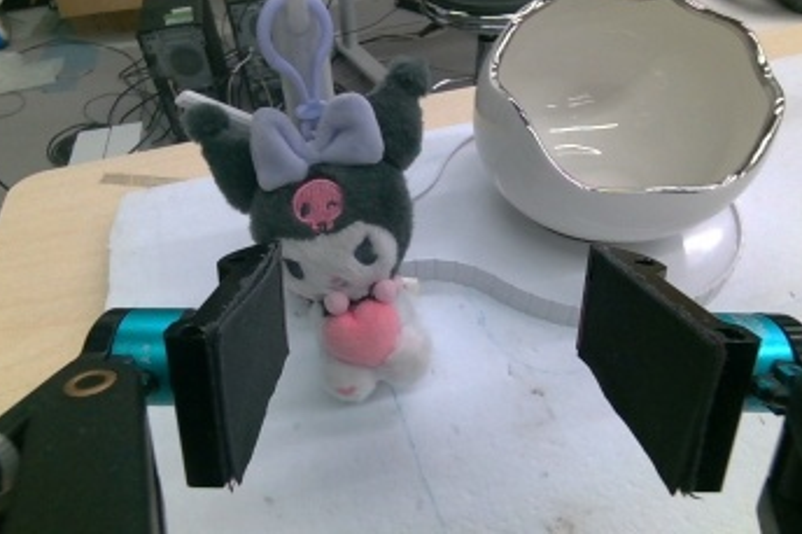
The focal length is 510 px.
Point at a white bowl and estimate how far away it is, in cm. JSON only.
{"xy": [630, 101], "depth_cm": 29.2}
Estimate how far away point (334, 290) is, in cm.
19.1
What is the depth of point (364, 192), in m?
0.179
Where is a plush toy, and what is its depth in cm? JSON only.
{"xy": [311, 178], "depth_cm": 18.1}
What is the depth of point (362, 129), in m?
0.176
